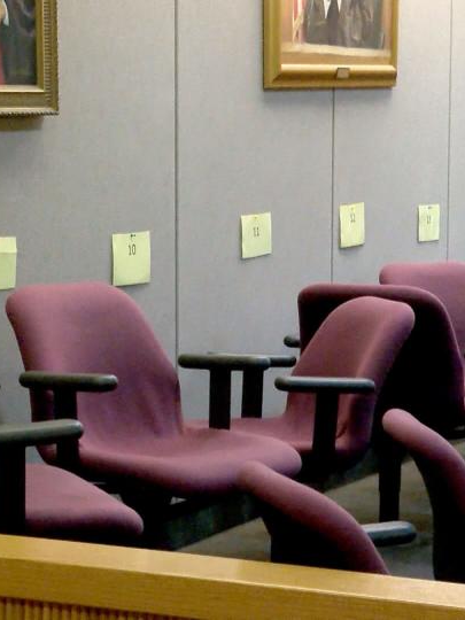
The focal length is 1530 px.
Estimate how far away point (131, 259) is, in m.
4.86
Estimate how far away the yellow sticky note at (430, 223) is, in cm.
666.4
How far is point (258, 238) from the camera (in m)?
5.45
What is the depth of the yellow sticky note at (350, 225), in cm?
608.2
